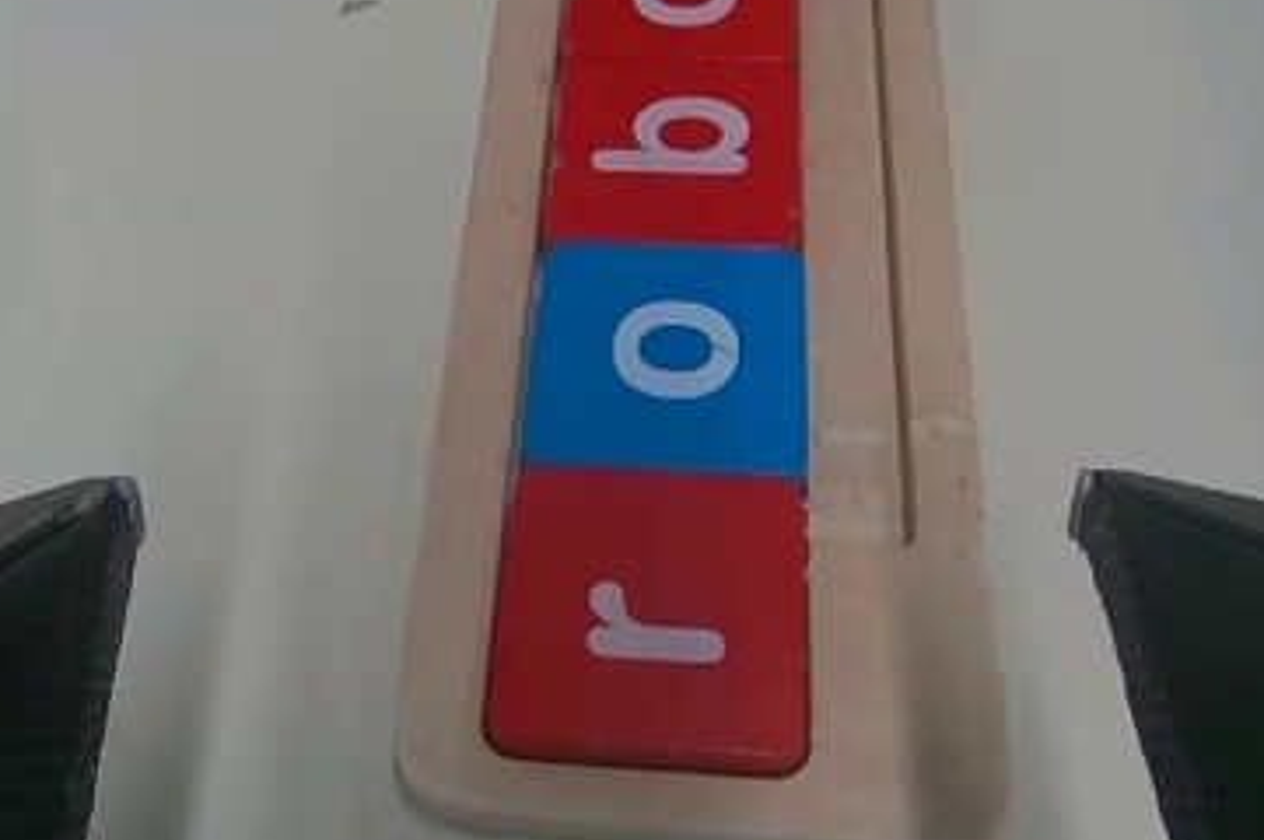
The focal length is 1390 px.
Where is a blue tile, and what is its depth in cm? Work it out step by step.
Pixel: (667, 348)
Edge pixels: (532, 354), (808, 364)
Size in pixels = sqrt((808 - 532)**2 + (364 - 354)**2) = 276 px
Real size ~ 3.1 cm
Depth = focal length * real size / size in pixels = 1390 * 3.1 / 276 = 15.6 cm
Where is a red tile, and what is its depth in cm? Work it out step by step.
Pixel: (653, 586)
Edge pixels: (498, 616), (806, 629)
Size in pixels = sqrt((806 - 498)**2 + (629 - 616)**2) = 308 px
Real size ~ 3.1 cm
Depth = focal length * real size / size in pixels = 1390 * 3.1 / 308 = 14.0 cm
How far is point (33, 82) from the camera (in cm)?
20.6
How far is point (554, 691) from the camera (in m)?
0.138
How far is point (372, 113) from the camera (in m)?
0.196
